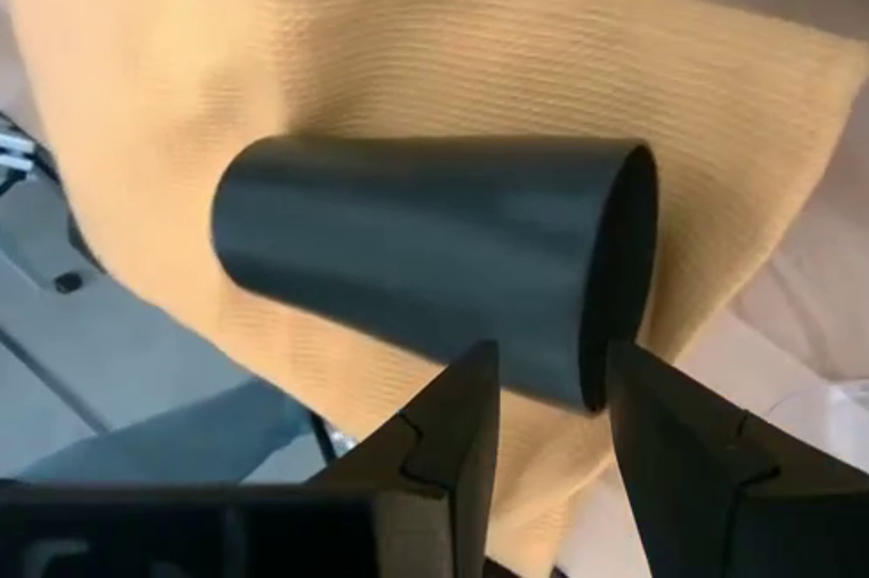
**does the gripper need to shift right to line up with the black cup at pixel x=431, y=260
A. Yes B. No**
B.

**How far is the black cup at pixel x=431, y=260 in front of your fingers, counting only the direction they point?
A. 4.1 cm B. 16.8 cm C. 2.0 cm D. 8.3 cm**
A.

